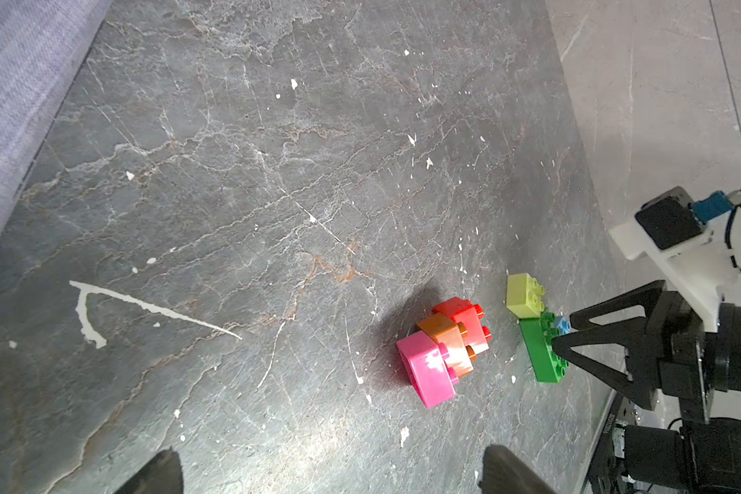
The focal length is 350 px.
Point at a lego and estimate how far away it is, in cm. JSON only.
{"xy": [538, 331], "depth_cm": 34.2}
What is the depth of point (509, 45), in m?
0.451
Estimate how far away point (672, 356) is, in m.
0.249
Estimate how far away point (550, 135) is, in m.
0.503
